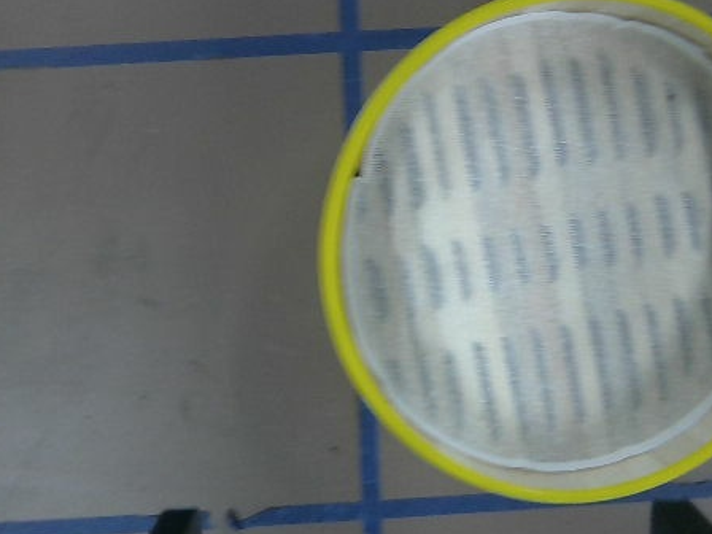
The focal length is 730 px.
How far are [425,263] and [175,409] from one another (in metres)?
0.148

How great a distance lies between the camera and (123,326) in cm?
37.7

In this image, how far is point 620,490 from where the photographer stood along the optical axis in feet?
1.125

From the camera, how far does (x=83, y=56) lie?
0.364 meters

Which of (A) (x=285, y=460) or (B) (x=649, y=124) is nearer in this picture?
(B) (x=649, y=124)

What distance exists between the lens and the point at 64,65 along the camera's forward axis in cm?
36.4

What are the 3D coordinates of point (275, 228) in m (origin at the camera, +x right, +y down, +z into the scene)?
(-0.041, -0.020, 0.372)

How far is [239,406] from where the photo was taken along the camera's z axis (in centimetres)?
38.1

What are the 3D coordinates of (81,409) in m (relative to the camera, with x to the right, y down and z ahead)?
(-0.140, 0.073, 0.381)

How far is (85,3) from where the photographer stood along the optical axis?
361 millimetres

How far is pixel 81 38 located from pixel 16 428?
0.200 meters

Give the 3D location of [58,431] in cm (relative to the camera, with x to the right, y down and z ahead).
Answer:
(-15.3, 8.4, 38.2)

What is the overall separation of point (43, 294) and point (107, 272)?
1.35 inches

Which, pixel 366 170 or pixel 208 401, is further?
pixel 208 401

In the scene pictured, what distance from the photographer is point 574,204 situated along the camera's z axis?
362 mm

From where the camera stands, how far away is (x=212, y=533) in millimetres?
387

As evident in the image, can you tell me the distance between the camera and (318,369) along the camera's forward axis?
0.381 m

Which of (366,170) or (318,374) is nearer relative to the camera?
(366,170)

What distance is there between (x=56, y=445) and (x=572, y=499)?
25.8 cm

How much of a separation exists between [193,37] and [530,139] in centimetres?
17.4

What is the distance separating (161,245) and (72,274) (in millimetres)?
47
